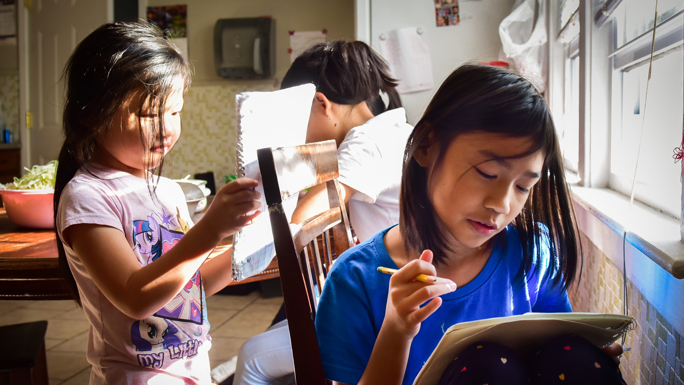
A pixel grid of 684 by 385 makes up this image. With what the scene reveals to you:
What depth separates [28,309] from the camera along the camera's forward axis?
2889 millimetres

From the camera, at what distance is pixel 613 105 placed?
1460 mm

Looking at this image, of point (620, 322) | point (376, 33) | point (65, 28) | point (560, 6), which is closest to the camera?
point (620, 322)

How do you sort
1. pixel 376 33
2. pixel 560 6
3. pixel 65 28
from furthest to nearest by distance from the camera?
1. pixel 65 28
2. pixel 376 33
3. pixel 560 6

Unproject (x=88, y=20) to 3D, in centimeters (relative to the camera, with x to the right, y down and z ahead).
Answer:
(-194, -131, 364)

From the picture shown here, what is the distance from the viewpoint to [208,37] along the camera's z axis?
3.95 m

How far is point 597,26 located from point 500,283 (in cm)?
104

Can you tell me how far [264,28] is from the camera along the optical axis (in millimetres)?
3684

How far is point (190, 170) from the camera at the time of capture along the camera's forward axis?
13.4 ft

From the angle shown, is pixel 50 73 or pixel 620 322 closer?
pixel 620 322

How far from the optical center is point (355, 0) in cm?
244

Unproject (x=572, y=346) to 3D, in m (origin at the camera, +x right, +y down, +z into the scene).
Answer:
(0.28, 0.19, 0.58)

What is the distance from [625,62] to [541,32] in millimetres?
867

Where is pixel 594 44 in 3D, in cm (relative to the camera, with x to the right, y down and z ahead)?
(77, -45, 146)

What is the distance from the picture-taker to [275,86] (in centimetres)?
385

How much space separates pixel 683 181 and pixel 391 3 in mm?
2010

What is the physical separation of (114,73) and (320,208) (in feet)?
1.69

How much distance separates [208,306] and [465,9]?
7.31 feet

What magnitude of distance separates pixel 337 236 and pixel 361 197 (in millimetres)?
217

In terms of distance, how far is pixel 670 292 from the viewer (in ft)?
2.20

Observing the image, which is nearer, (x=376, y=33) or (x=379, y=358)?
(x=379, y=358)

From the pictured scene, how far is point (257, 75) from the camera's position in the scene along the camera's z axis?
3.80 meters
